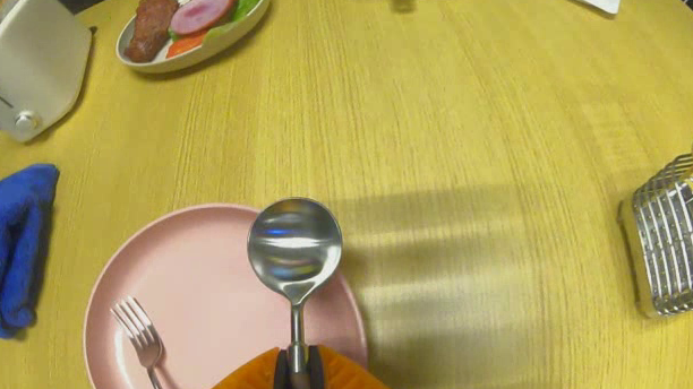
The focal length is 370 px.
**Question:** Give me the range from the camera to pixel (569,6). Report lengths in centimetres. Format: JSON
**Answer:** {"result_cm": 32.6}

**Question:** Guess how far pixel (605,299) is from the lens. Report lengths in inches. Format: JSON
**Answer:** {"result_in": 7.2}

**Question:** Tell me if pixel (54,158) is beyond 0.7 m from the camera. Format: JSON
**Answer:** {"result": false}

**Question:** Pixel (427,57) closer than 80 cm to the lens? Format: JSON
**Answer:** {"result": true}

